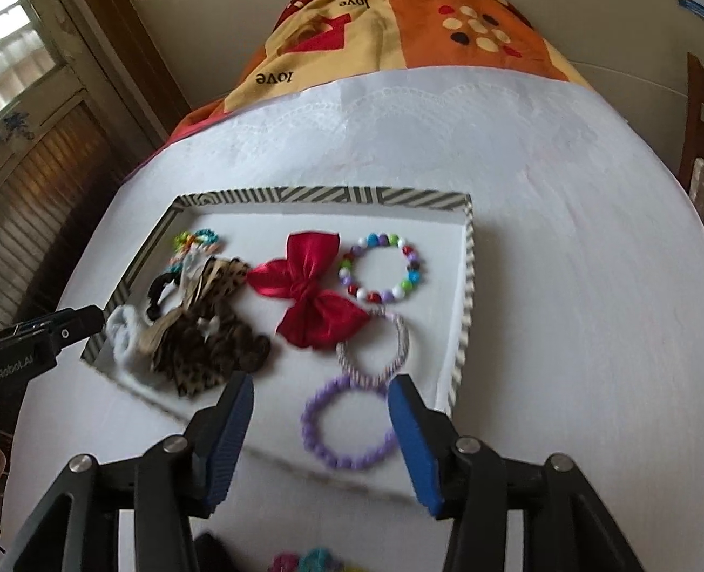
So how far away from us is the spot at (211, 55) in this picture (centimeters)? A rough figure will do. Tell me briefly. Somewhere near 58 centimetres.
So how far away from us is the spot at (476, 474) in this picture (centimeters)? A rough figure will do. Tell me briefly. Somewhere near 7 centimetres.
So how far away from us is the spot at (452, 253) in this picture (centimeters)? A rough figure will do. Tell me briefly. Somewhere near 27 centimetres.
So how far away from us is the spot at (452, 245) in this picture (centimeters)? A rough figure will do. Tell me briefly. Somewhere near 27 centimetres.
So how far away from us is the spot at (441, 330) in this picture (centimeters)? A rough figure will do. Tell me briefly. Somewhere near 23 centimetres.
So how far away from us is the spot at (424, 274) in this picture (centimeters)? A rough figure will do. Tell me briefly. Somewhere near 26 centimetres.
